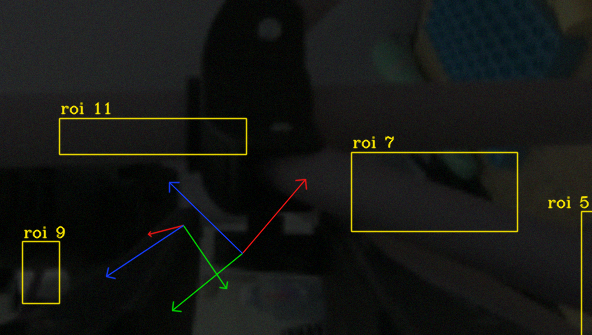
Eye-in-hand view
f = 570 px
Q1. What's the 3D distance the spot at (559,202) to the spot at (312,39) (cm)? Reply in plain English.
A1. Close to 38.5 cm.

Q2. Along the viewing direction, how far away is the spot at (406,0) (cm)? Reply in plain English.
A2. That's 70.0 cm.

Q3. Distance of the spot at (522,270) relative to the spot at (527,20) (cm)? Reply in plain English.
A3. 34.6 cm or so.

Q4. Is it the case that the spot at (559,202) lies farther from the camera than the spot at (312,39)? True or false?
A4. false

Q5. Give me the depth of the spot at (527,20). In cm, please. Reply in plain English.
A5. It's about 40.3 cm away.

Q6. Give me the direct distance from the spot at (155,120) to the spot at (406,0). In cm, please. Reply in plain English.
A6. 62.2 cm or so.

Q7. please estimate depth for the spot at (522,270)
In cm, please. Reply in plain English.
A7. Estimated at 10.3 cm.

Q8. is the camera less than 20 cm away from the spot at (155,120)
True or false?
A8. true

